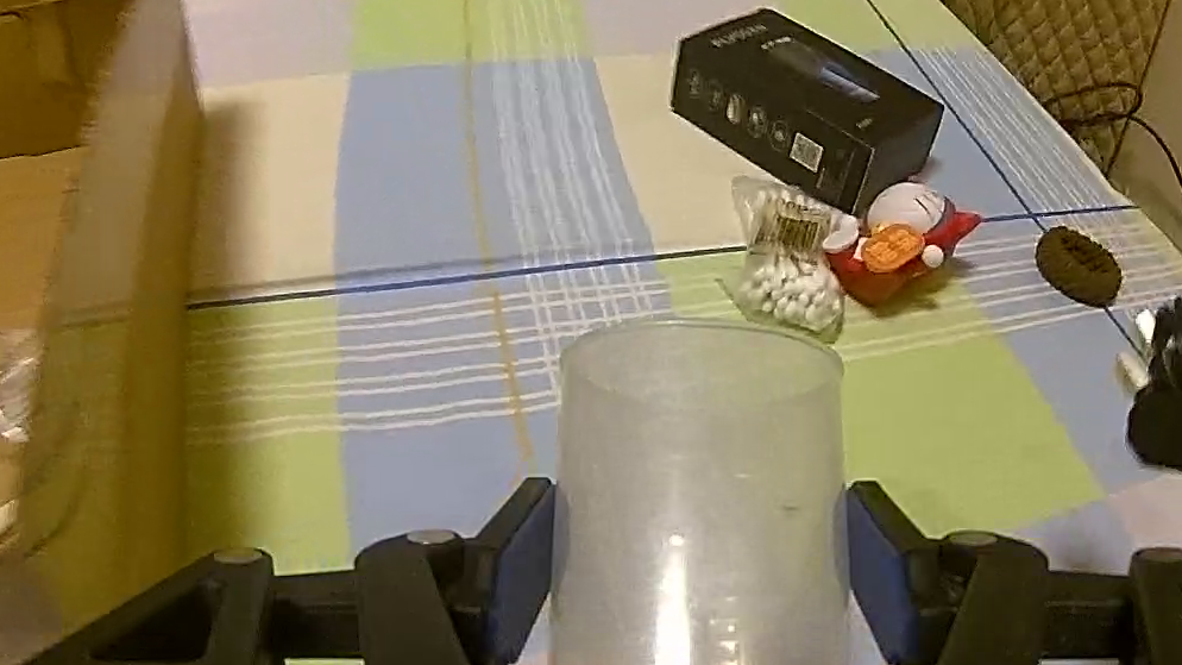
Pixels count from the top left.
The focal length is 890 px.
(1) how long is the thing, the black box located at 836,127
No need to be exact.
Solution: Estimated 144 mm.
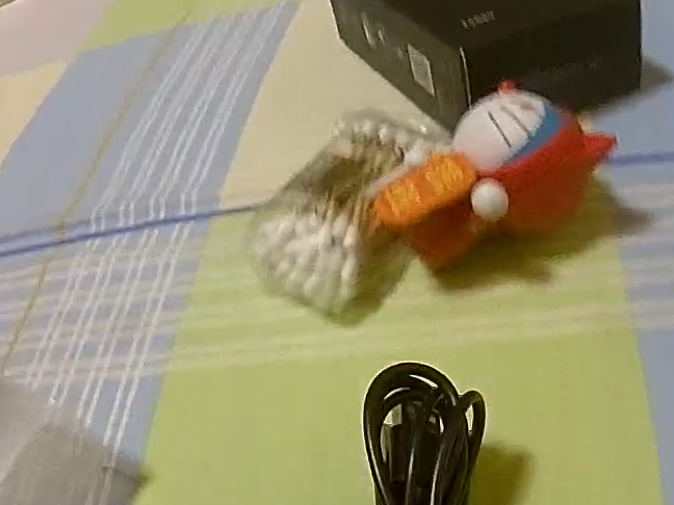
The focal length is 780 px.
(2) how long is the thing, the red toy located at 516,168
No need to be exact.
Solution: Estimated 63 mm.
